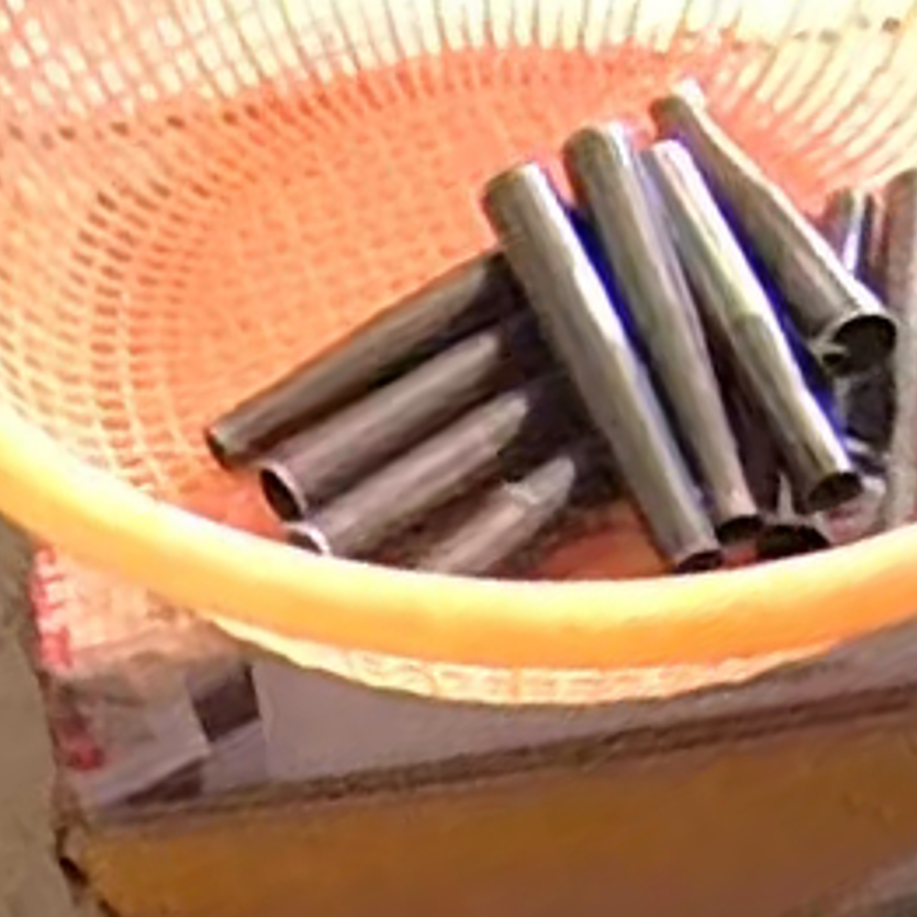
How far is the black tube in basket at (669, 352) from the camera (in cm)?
58.6
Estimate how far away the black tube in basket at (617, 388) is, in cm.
57.6
